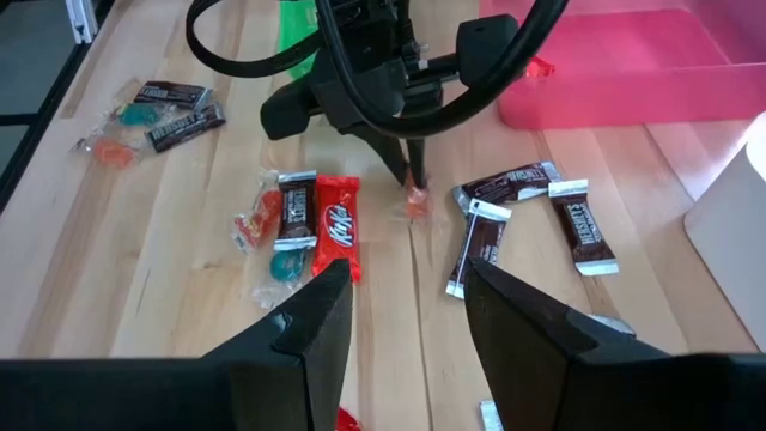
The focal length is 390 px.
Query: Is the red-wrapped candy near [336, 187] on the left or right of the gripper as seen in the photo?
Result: left
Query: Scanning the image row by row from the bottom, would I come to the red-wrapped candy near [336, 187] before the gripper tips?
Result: no
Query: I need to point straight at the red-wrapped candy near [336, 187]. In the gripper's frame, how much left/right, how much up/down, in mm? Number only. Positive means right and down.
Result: -47, 39
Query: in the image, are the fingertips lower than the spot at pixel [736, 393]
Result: no
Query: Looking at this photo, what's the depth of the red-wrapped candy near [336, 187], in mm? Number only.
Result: 324
